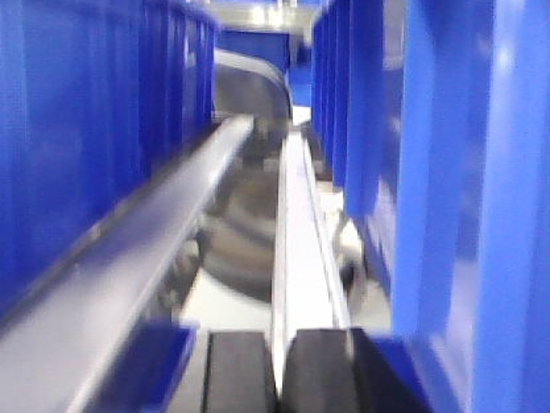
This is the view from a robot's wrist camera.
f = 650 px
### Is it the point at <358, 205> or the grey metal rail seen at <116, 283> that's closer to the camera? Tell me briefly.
The grey metal rail seen at <116, 283> is closest.

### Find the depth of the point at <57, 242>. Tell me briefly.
13.4 inches or so.

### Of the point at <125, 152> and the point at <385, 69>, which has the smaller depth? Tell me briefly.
The point at <385, 69> is closest.

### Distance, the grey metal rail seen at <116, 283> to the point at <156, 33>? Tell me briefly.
About 12.6 inches.

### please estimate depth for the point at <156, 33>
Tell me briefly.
I'd say 22.1 inches.

